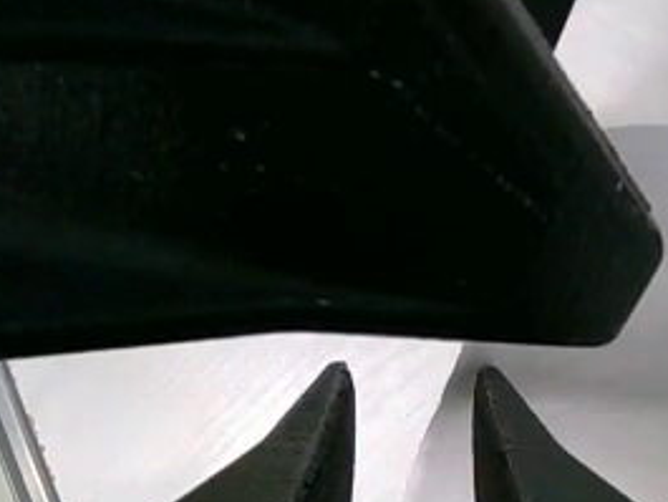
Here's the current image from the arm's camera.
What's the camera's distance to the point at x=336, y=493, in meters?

About 0.110 m.

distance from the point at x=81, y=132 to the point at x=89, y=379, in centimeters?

Estimated: 25.9 cm.

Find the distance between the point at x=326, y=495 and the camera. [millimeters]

It's roughly 101 mm from the lens.

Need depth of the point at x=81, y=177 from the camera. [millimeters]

That's 68 mm.

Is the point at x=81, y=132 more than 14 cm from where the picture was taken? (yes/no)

no

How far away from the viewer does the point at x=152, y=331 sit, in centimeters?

About 7.3 cm.

